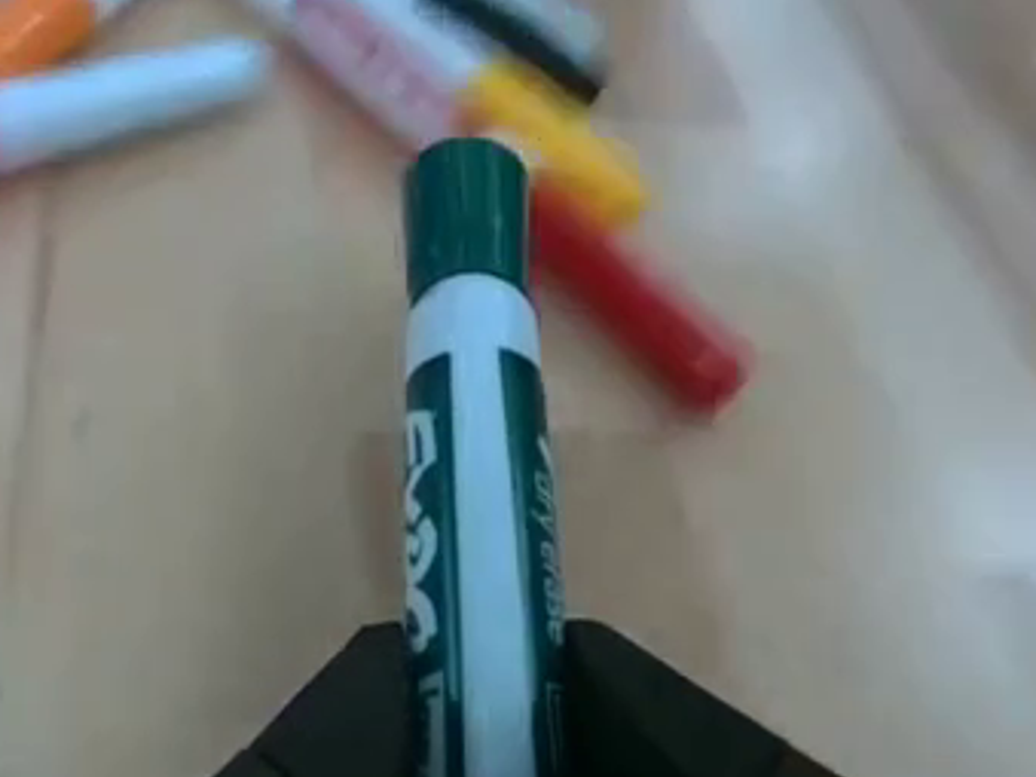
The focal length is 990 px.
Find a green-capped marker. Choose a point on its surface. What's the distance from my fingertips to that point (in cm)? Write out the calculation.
Where the fingertips would meet: at (492, 675), depth ≈ 11.0 cm
Green-capped marker: at (481, 524), depth ≈ 10.2 cm
Ahead = object depth - fingertip depth = 10.2 - 11.0 = -0.8 cm
Right of the fingertips ≈ -0.2 cm
Down from the fingertips ≈ -1.7 cm
Straight-line distance = sqrt(ahead^2 + right^2 + down^2) = sqrt((-0.8)^2 + (-0.2)^2 + (-1.7)^2) = 1.9 cm
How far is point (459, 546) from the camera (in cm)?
10.1
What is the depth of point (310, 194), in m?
0.16
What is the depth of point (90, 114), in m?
0.15
